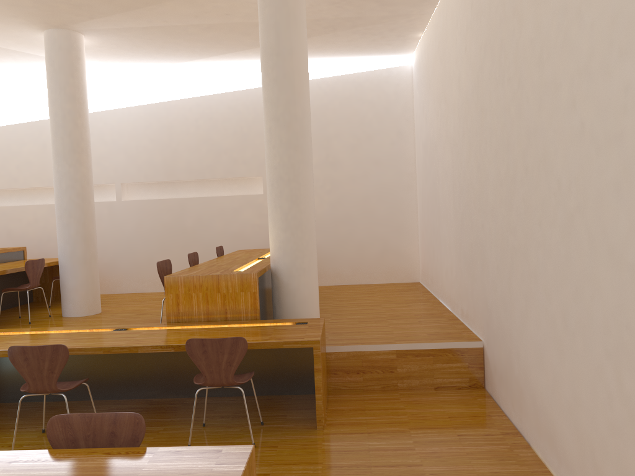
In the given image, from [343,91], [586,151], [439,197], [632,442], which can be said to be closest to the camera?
[632,442]

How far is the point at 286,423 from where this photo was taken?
12.5 ft

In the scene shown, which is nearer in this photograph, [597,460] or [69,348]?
[597,460]

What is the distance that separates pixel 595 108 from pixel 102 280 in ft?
24.5

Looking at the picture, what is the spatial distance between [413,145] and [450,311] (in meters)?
3.08

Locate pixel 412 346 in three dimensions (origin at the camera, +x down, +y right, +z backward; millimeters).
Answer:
(856, 748, -4350)

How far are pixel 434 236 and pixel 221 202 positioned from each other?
3230 mm

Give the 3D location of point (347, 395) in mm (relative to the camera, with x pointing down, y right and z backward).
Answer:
(1235, 235, -4304)

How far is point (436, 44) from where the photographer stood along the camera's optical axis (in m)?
5.84

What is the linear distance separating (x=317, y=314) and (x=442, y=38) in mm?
3017

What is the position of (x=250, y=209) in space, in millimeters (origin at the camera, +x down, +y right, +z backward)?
(-423, -986, -8062)

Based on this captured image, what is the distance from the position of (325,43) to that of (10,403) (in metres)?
5.22

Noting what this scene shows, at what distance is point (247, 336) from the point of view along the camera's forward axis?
151 inches

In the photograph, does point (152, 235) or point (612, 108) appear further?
point (152, 235)

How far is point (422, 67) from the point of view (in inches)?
272

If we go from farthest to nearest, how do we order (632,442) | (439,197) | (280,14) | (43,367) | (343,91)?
(343,91)
(439,197)
(280,14)
(43,367)
(632,442)

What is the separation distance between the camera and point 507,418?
3706 millimetres

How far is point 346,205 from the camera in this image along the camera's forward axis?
26.2ft

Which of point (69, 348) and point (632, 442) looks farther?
point (69, 348)

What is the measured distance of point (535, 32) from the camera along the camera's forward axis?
2910 mm

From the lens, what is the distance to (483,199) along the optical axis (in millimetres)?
4157

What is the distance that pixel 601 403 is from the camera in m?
2.32

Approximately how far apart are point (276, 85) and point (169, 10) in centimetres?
180
